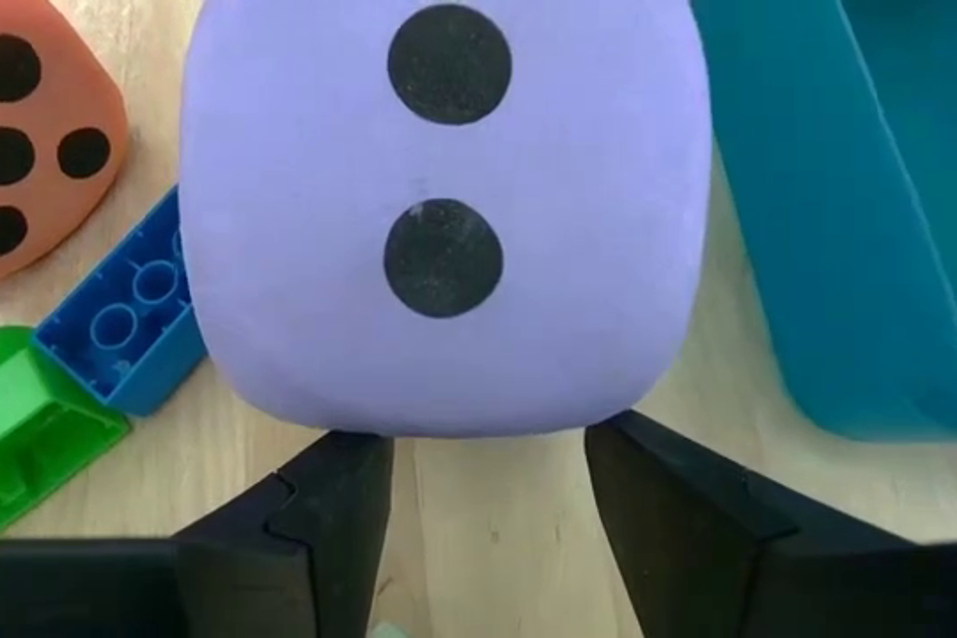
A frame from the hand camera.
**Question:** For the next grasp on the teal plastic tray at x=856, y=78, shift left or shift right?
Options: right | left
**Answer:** right

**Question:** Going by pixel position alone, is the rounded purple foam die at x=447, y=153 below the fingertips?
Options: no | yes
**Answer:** no

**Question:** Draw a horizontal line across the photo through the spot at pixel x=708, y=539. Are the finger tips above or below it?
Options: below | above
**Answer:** above

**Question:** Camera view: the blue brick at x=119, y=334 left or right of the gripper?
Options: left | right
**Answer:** left

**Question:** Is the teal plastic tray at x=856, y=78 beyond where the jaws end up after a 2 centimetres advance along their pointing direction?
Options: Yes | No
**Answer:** Yes

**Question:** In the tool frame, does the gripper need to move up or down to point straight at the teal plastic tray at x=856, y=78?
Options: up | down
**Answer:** up

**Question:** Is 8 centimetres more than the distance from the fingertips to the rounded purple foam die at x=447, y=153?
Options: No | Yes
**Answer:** Yes

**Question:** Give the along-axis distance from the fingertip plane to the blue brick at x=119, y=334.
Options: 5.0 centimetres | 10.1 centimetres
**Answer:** 5.0 centimetres

